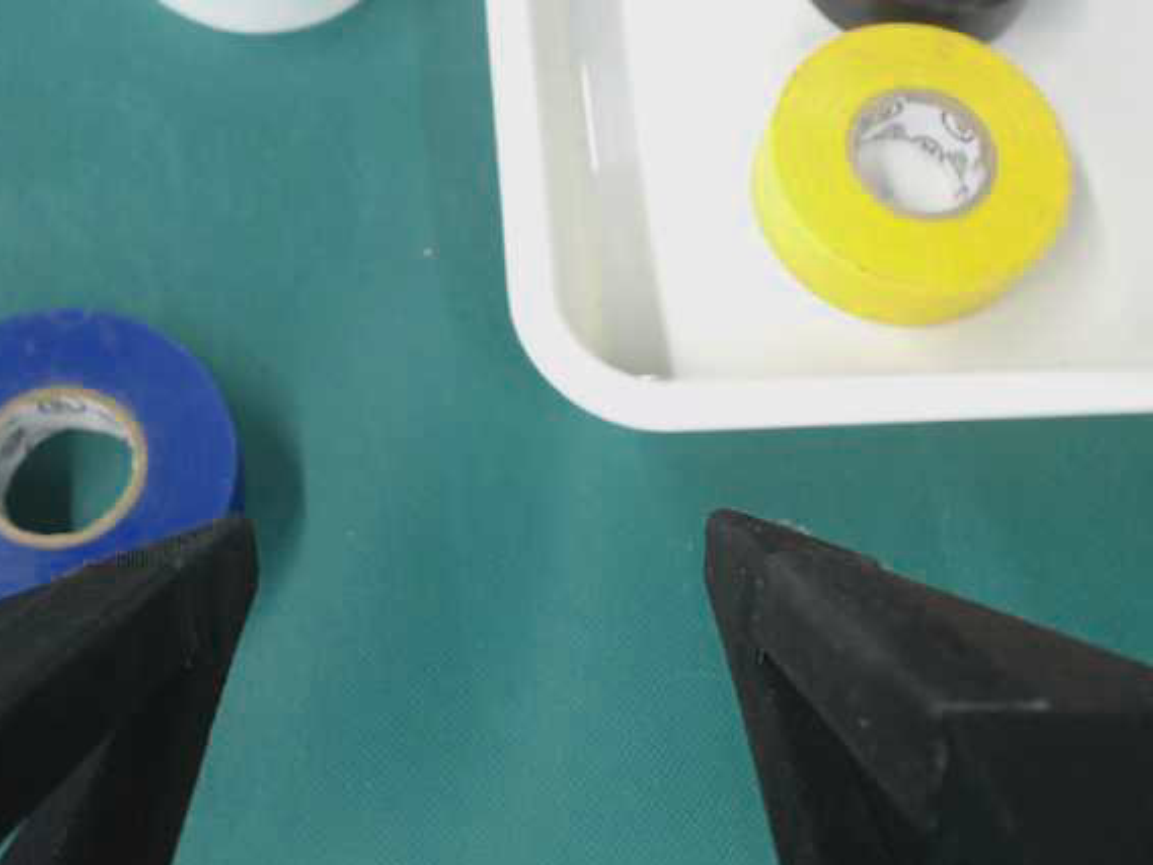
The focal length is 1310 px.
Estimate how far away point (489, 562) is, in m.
0.298
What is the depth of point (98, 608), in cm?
11.5
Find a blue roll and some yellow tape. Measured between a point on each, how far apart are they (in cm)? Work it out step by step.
Blue roll: pixel (33, 375), depth ≈ 28.7 cm
Yellow tape: pixel (880, 262), depth ≈ 30.9 cm
Gap across the image ≈ 19.4 cm
Depth gap = 30.9 - 28.7 = 2.2 cm
Total distance = √(gap across the image² + depth gap²) = √(19.4² + 2.2²) = 19.5 cm
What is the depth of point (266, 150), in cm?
33.0
